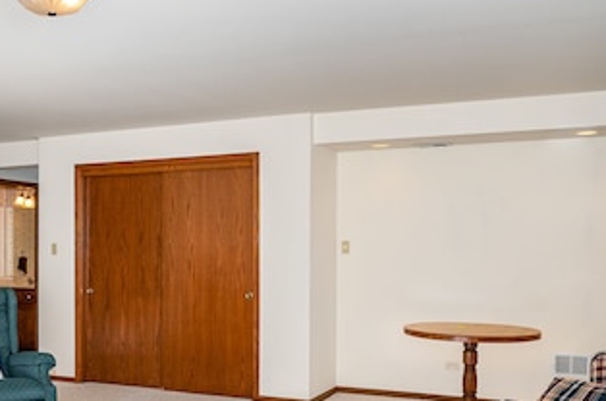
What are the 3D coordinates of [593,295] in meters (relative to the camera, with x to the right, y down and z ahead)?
(2.19, 0.74, 6.05)

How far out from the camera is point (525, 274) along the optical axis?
620cm

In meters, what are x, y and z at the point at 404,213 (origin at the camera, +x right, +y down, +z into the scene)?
(0.83, 0.12, 6.53)

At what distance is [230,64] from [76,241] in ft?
10.1

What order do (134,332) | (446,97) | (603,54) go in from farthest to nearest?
(134,332) > (446,97) > (603,54)

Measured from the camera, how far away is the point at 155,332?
21.4ft

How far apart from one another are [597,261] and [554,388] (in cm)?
298

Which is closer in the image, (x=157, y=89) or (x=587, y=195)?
(x=157, y=89)

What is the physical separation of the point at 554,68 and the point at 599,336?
2327mm

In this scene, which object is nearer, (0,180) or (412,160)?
(412,160)

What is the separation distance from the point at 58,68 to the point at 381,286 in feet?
11.0

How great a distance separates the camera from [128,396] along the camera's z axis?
6.17m

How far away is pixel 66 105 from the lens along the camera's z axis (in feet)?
17.9

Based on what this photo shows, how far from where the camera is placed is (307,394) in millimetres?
6011

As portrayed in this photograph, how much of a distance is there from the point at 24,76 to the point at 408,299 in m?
3.58

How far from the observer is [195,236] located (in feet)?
21.2

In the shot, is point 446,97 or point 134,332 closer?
point 446,97

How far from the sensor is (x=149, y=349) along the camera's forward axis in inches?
258

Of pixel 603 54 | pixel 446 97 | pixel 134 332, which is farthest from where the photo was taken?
pixel 134 332

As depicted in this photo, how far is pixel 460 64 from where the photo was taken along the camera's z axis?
180 inches

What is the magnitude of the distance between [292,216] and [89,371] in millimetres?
2445

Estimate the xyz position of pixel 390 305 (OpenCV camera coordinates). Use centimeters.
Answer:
(73, 90, 651)

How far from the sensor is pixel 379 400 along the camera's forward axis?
6.30 metres
